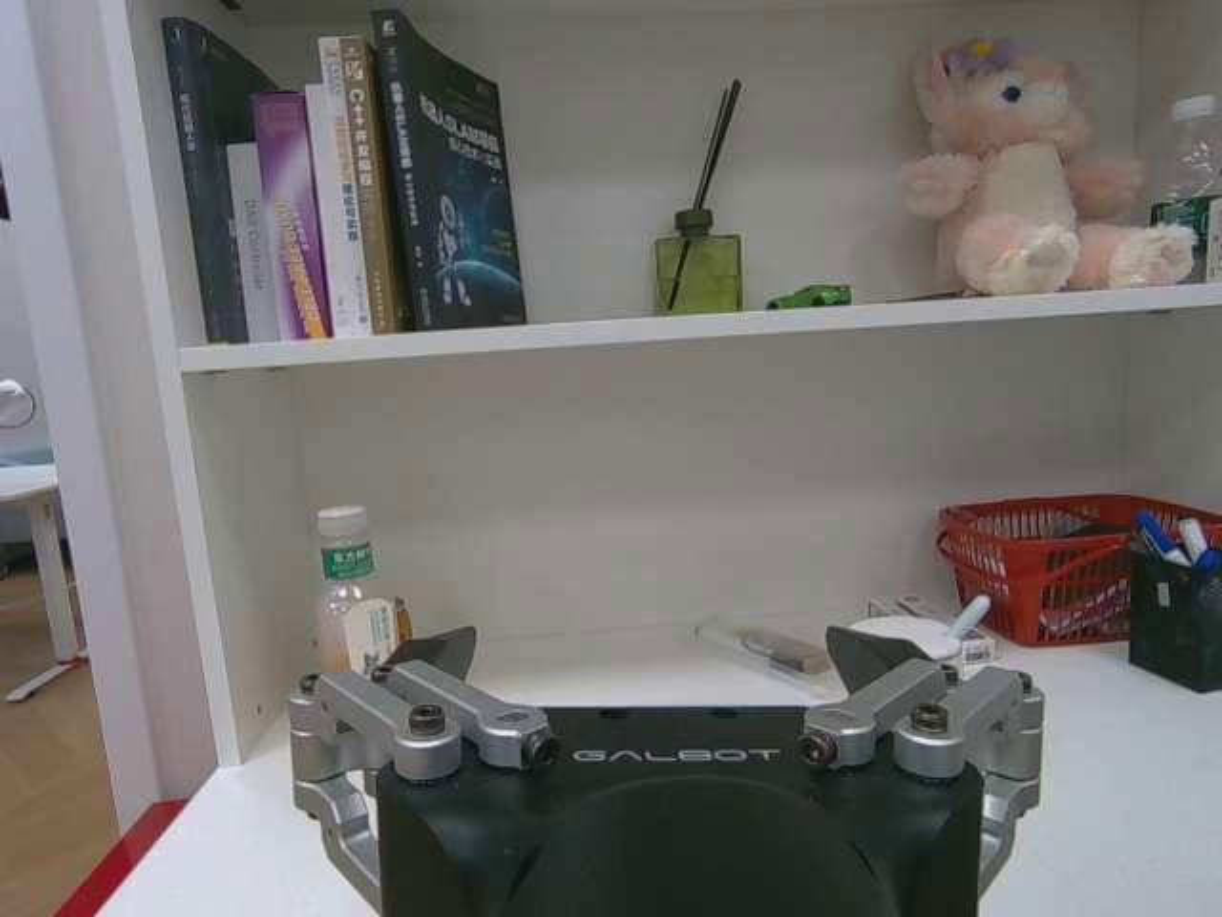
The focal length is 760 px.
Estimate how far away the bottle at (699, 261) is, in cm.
79.6
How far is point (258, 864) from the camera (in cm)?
49.7
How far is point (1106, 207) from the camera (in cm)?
75.1
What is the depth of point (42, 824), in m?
1.88
